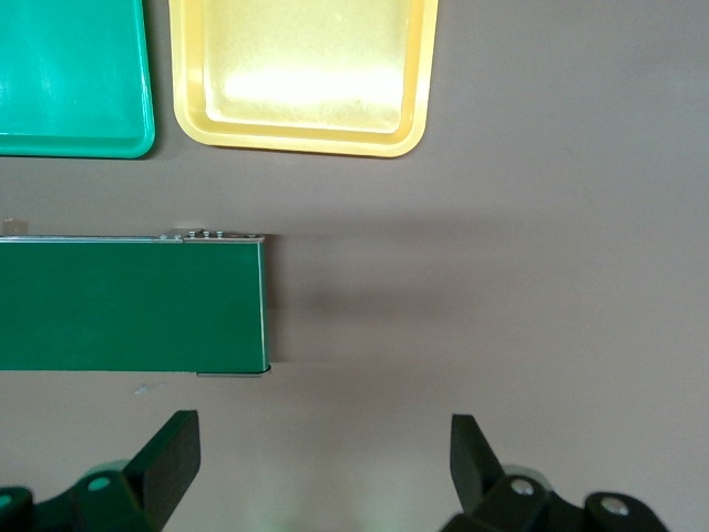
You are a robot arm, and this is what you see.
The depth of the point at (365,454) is 597 mm.
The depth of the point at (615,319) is 543 mm.
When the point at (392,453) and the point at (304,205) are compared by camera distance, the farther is the point at (392,453).
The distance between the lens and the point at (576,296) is 534 mm.
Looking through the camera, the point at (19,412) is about 575 mm away.
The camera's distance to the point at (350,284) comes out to 528 mm.
